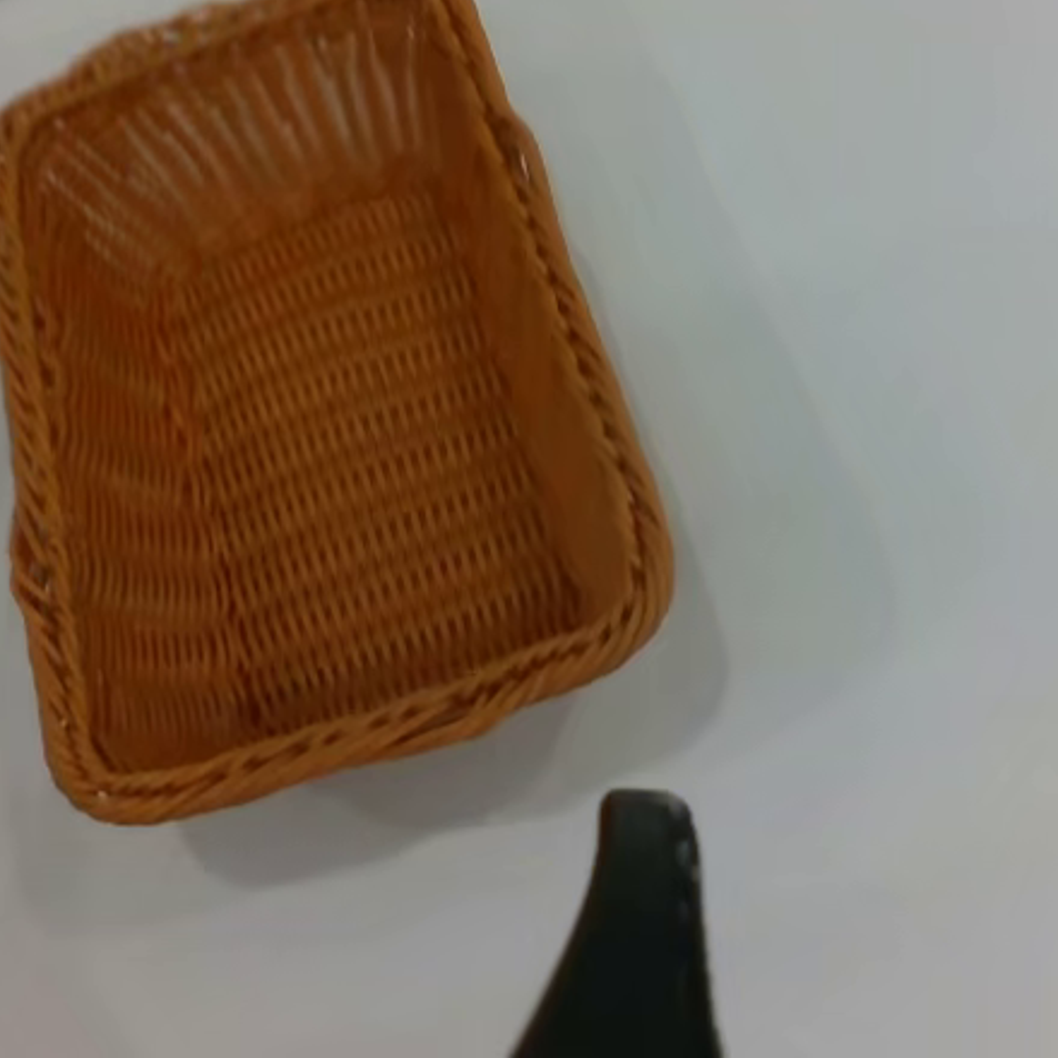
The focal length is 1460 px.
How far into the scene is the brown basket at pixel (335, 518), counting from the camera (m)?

0.535

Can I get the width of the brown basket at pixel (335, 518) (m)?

0.193

